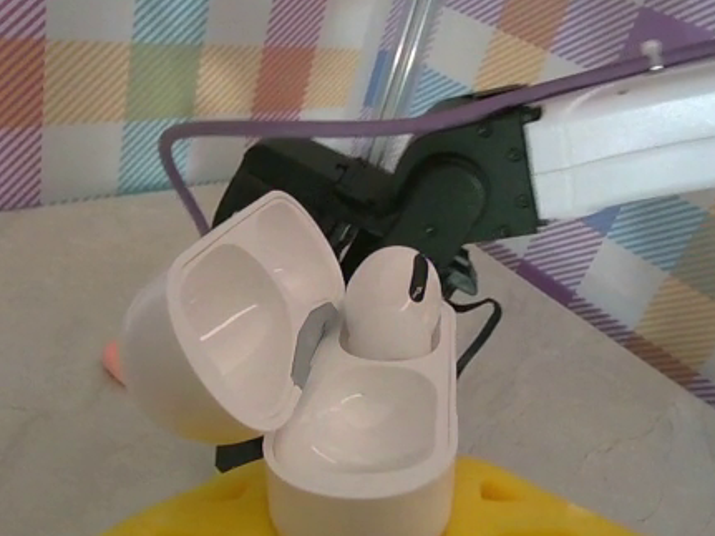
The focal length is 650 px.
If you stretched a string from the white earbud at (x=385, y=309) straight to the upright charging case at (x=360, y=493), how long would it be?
1.4 inches or so.

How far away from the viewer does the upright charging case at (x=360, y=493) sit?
About 2.4 inches from the camera.

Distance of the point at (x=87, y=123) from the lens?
26.6 inches.

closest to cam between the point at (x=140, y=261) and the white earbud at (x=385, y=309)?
It's the white earbud at (x=385, y=309).

